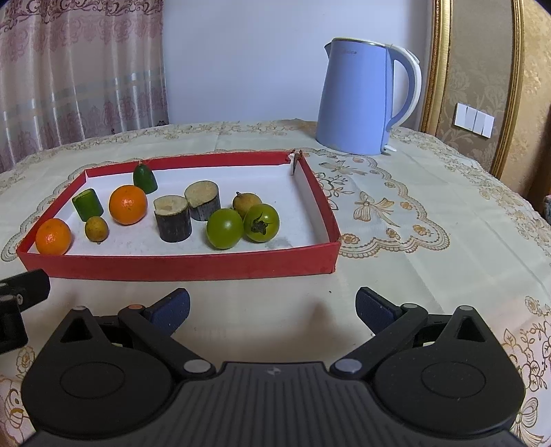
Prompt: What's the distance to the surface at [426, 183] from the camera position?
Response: 37.6 centimeters.

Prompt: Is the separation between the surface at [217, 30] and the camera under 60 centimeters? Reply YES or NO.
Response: NO.

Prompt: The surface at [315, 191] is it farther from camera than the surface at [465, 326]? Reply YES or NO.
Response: YES.

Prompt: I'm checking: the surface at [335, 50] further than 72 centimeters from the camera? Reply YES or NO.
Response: NO.

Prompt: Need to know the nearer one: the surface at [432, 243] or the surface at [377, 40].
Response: The surface at [432, 243].

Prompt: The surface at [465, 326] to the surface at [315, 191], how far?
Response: 21.5 centimeters.

